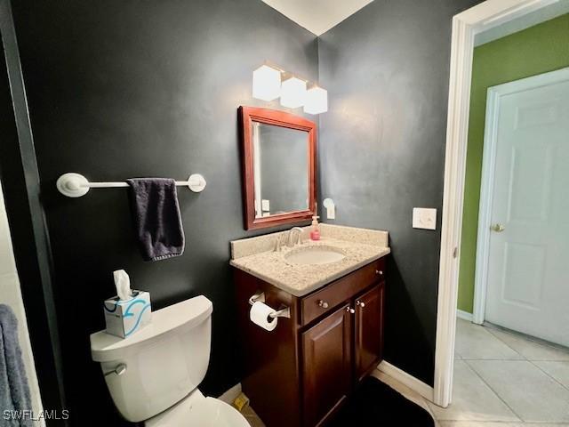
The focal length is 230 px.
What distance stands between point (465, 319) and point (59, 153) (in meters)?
3.15

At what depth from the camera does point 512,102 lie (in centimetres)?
184

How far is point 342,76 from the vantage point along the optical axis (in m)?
1.64

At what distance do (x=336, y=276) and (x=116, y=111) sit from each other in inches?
47.4

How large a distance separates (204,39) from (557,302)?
2.97m

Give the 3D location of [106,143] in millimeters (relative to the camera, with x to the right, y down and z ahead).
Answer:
(-737, -289, 968)

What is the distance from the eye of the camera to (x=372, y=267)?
140 cm

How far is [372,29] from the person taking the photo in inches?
57.3

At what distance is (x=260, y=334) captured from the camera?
122 centimetres

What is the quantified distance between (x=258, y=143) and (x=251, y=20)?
0.71 m

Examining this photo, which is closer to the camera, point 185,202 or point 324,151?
point 185,202

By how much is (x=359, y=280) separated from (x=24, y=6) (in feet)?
5.78

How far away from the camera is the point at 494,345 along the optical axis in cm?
185

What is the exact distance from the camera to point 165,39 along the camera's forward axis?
1095 millimetres

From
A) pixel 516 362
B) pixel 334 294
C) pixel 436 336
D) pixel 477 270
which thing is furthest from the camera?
pixel 477 270

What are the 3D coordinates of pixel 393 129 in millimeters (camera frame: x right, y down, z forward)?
(663, -511, 1425)

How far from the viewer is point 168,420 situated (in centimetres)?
96

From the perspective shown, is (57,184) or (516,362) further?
(516,362)

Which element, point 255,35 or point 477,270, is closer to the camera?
point 255,35

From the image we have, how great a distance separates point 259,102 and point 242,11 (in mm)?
495

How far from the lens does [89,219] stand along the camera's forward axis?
0.95 m

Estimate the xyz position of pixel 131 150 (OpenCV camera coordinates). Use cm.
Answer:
(-67, -27, 103)

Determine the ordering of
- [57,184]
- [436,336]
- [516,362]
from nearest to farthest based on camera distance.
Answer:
[57,184] < [436,336] < [516,362]
